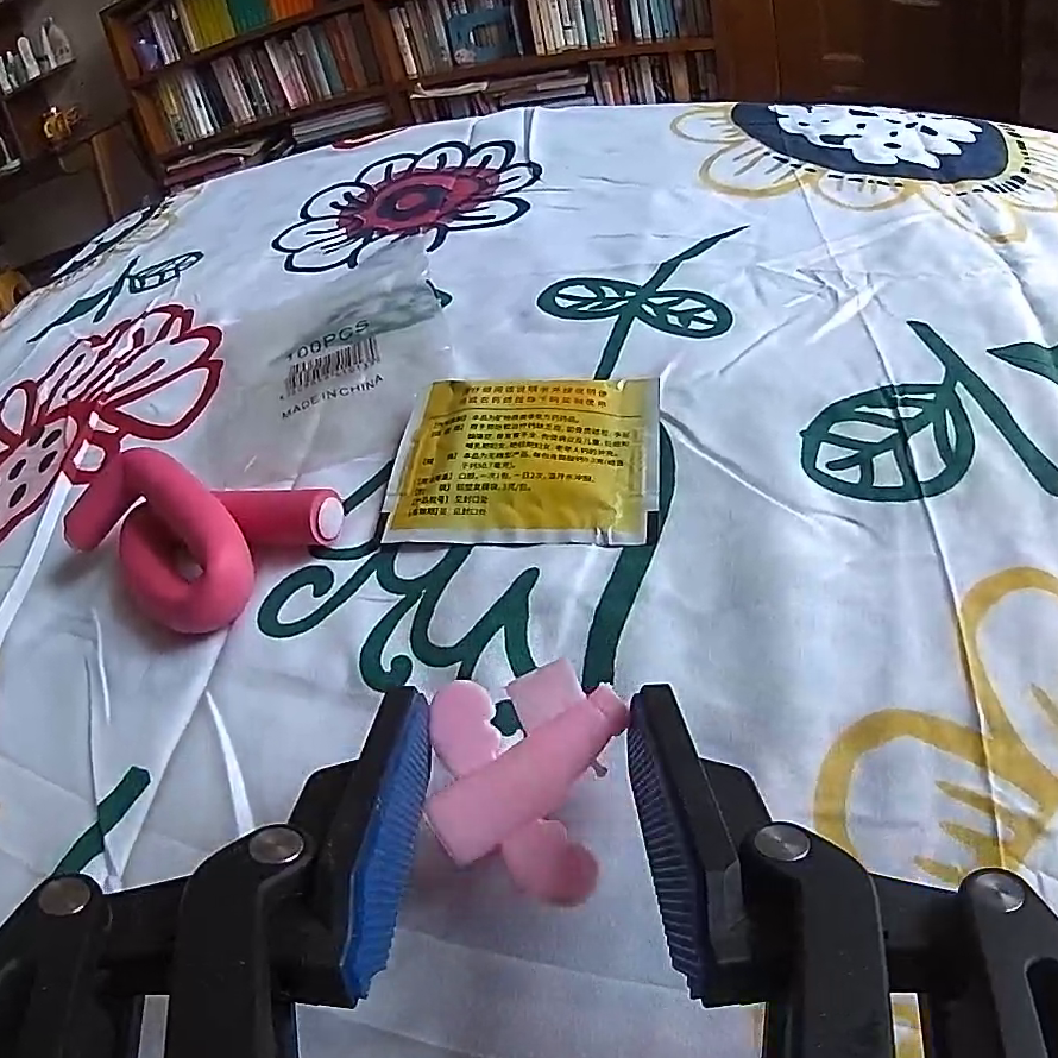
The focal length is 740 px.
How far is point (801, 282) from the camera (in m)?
0.24
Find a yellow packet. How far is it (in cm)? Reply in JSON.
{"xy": [493, 458], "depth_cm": 19.6}
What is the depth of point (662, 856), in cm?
8.8
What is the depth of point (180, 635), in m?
0.18
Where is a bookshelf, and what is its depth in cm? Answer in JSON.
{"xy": [348, 18], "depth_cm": 147.9}
